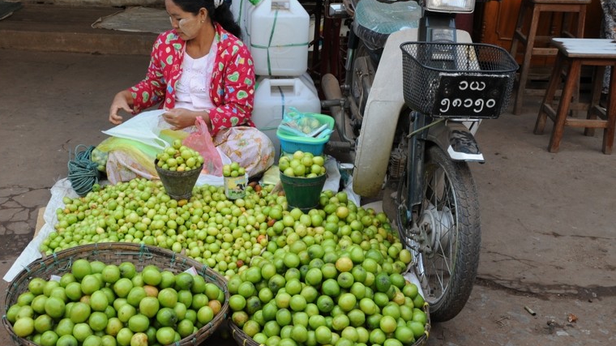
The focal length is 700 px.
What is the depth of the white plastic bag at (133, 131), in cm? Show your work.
Edges: (102, 131), (160, 129)
Real size ≈ 33.3 cm
Size in the image = √((160 − 102)² + (131 − 129)²) = 58 px
Depth = focal length × real size ÷ size in the image = 700 × 33.3 ÷ 58 = 401.9 cm
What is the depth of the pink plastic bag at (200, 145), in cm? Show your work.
Edges: (196, 118), (222, 176)
Real size ≈ 35.3 cm
Size in the image = √((222 − 196)² + (176 − 118)²) = 64 px
Depth = focal length × real size ÷ size in the image = 700 × 35.3 ÷ 64 = 386.1 cm
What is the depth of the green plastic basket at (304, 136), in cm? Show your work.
Edges: (276, 132), (332, 132)
Real size ≈ 30.5 cm
Size in the image = 332 − 276 = 56 px
Depth = focal length × real size ÷ size in the image = 700 × 30.5 ÷ 56 = 381.2 cm
